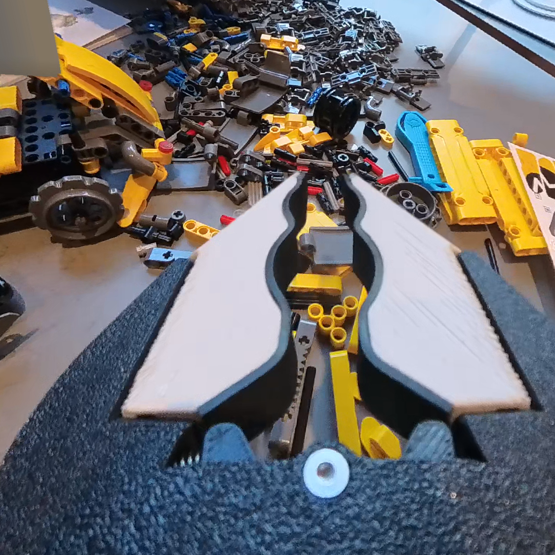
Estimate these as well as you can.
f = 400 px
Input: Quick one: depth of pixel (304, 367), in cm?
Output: 18.5 cm
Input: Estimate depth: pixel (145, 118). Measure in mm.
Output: 231 mm
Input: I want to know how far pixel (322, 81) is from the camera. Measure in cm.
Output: 30.2 cm
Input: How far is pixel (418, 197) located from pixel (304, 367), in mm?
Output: 124 mm
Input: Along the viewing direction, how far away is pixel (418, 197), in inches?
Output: 9.1 in
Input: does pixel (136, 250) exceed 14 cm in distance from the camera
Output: yes
